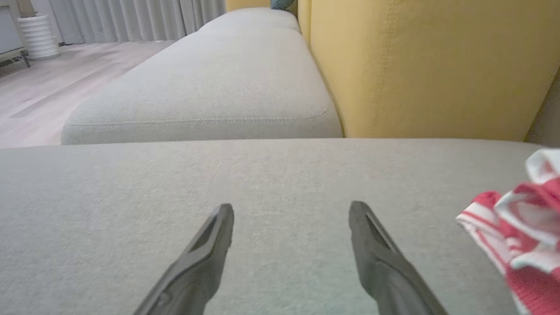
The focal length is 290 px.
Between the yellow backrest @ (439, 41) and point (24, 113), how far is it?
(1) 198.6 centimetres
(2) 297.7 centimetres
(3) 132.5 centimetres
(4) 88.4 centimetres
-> 1
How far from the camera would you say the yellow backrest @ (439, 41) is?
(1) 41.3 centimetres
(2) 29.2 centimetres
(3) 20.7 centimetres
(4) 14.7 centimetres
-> 1
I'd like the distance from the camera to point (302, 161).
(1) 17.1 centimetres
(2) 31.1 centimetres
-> 2
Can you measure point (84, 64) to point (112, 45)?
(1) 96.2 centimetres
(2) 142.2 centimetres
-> 1
